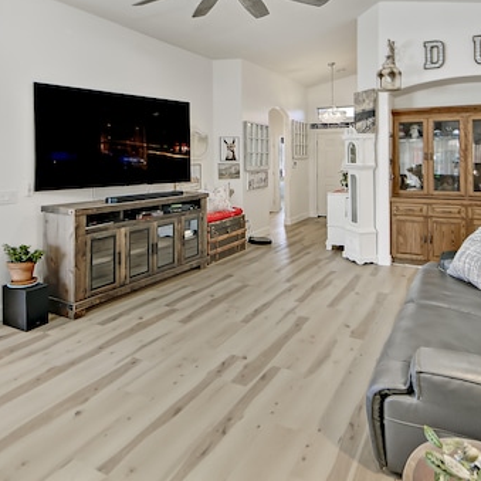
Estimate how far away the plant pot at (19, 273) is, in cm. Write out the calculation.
Endpoints: (6, 265), (36, 265)
Real size ≈ 24.3 cm
Apparent size = 36 − 6 = 30 px
Focal length ≈ 410 px
Distance from the camera = focal length × real size / apparent size = 410 × 24.3 / 30 = 332.1 cm
